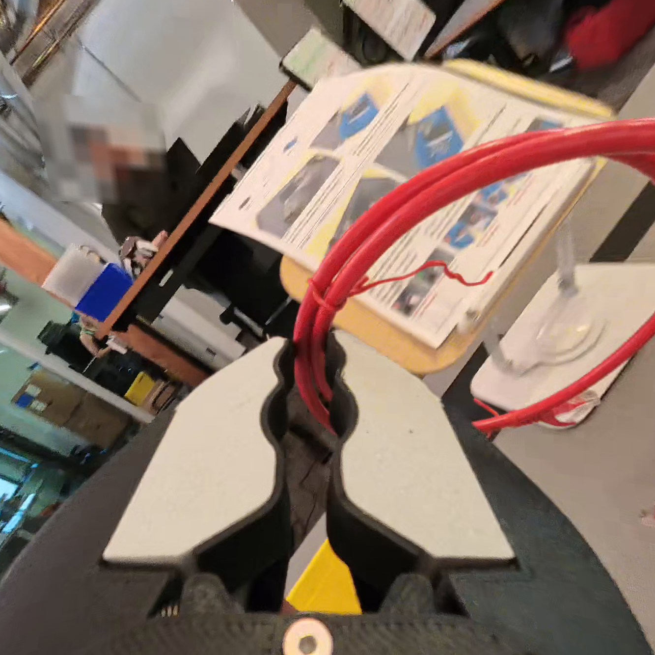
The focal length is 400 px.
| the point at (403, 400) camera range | 0.095 m |
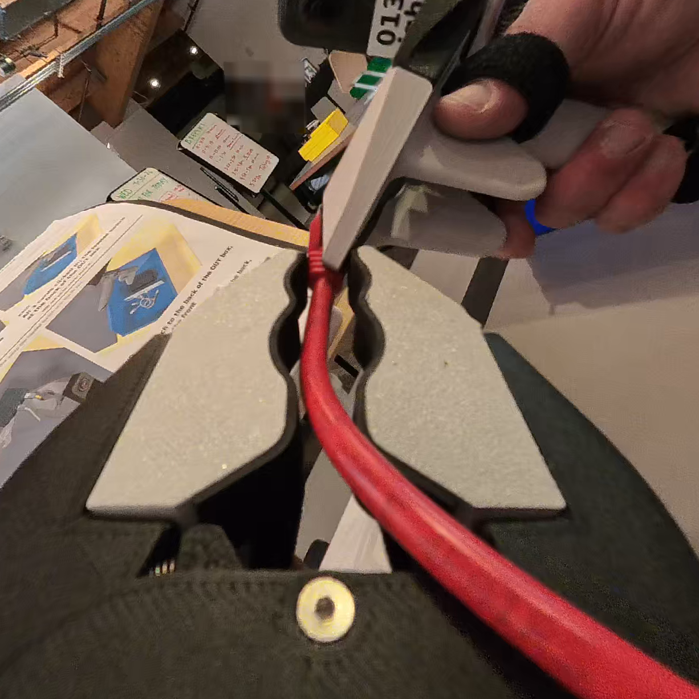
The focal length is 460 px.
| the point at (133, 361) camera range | 0.086 m |
